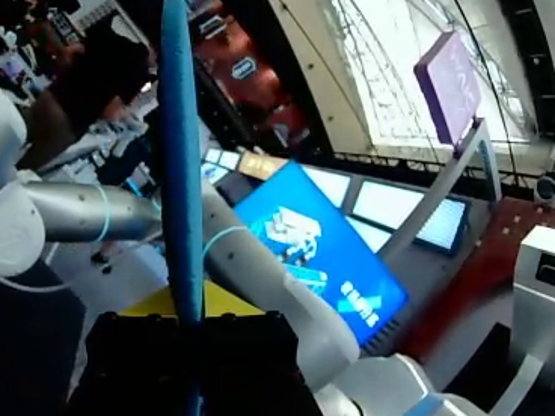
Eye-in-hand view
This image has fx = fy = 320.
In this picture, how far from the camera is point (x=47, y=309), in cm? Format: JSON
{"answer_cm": 67.5}

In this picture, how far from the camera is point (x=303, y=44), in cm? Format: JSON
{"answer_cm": 520.6}

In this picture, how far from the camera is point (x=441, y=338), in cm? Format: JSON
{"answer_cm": 193.9}

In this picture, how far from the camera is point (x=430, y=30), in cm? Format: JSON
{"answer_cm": 371.4}

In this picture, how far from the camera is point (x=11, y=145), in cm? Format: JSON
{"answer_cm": 20.0}

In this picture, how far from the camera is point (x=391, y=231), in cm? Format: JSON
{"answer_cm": 322.7}

